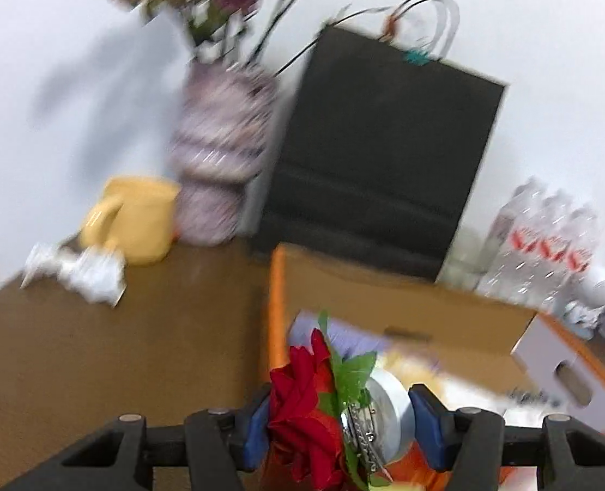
Query: Can you tell if pixel [604, 453] is closer to the camera than pixel [41, 427]? Answer yes or no.
Result: yes
Query: Tell me the distance between the camera and pixel [314, 373].
Result: The depth is 13.4 cm.
Query: Tell me whether pixel [158, 410] is closer to the camera than pixel [380, 151]. Answer yes or no.
Result: yes
Query: Length of the straight line joining pixel [604, 453] and pixel [314, 373]?
Result: It's about 9.5 cm.
Query: Tell me how far into the scene pixel [200, 220] sits, measured from the camera.
Result: Around 53.8 cm.
Query: Could you tell me how far apart pixel [158, 410] and pixel [380, 151] really are?
Result: Approximately 39.2 cm.
Query: Need depth of pixel [303, 412] from the camera.
Result: 11.9 cm.
